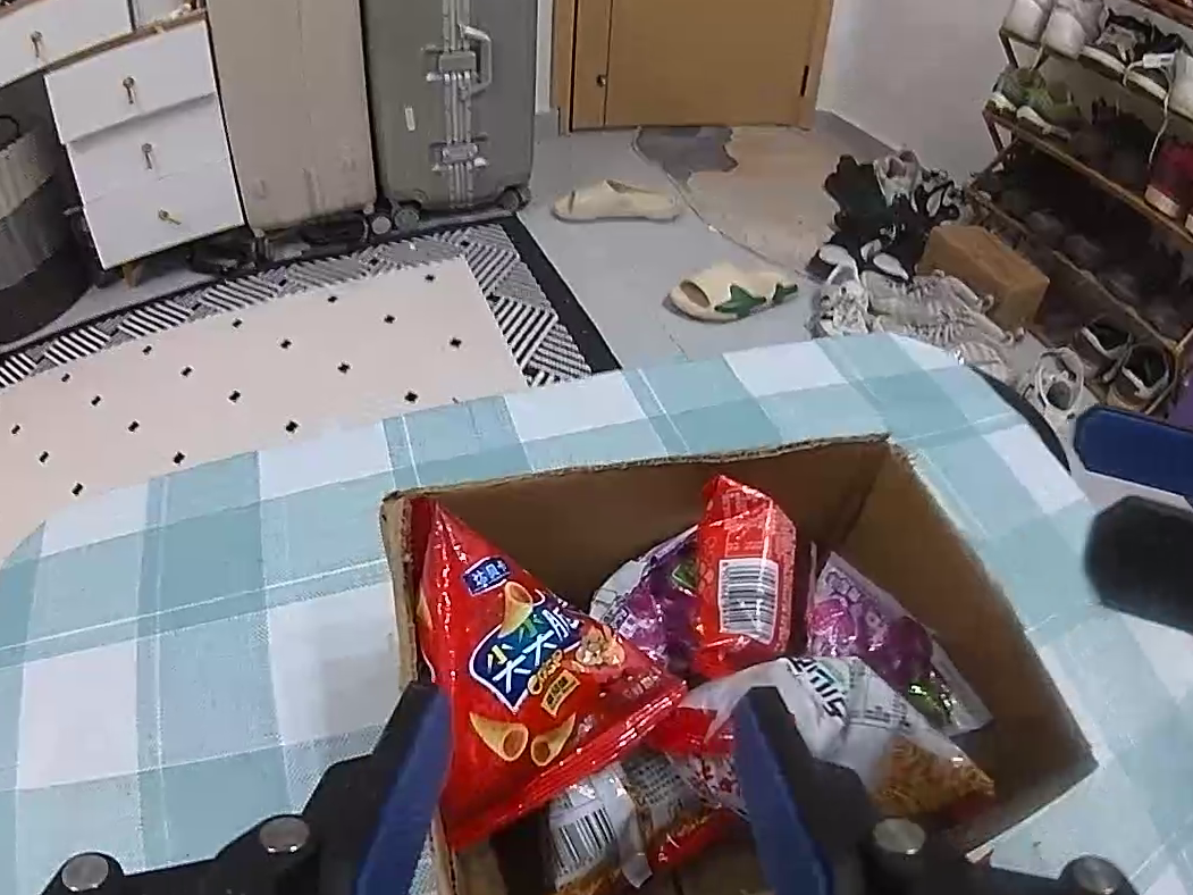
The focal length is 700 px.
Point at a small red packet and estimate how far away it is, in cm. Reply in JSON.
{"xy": [741, 536], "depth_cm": 26.5}
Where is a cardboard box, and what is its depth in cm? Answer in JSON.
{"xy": [968, 253], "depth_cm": 127.6}
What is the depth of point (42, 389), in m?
1.129
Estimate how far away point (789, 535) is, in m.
0.268
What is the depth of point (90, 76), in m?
0.899
